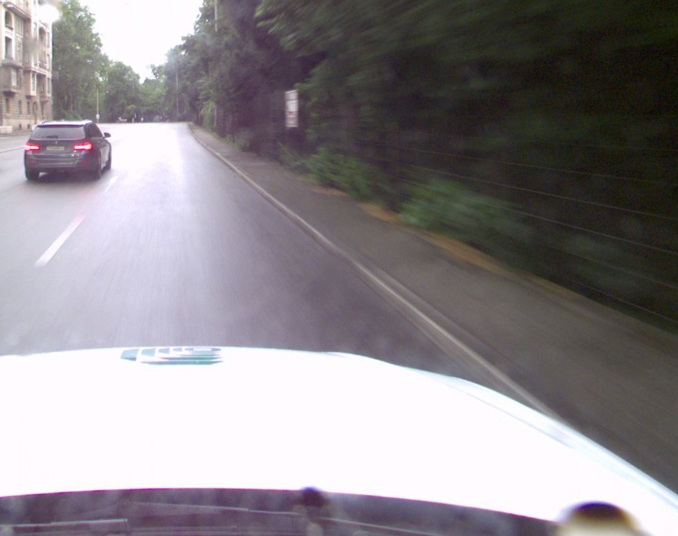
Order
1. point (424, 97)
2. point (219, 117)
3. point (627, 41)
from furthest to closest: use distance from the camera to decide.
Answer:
point (219, 117) → point (424, 97) → point (627, 41)

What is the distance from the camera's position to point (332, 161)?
11686mm

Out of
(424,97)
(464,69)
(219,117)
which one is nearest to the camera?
(464,69)

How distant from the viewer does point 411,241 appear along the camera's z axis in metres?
6.99

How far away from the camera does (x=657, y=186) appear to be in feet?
18.0

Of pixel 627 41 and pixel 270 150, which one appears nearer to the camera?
pixel 627 41

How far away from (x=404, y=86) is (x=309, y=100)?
6.93 metres

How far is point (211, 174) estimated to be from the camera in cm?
1524

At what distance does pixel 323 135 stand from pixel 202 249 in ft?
18.7

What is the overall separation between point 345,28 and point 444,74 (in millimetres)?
1278

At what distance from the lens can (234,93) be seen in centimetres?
1871

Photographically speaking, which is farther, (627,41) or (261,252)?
(261,252)

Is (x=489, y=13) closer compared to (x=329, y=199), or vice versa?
(x=489, y=13)

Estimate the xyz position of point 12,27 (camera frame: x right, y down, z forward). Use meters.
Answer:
(-37.60, -26.76, 62.43)

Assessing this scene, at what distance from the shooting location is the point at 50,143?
12131 millimetres

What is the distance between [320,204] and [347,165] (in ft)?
3.62

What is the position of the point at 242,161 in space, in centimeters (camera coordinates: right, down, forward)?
(-273, -291, 1767)

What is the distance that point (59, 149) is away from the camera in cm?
1229

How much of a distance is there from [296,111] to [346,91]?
637 centimetres

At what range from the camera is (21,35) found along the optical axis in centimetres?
6632

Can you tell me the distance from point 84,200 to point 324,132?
471cm

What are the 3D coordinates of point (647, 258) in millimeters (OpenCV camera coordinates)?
(2404, -165, 6112)

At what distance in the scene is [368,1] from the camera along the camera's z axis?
5340 millimetres
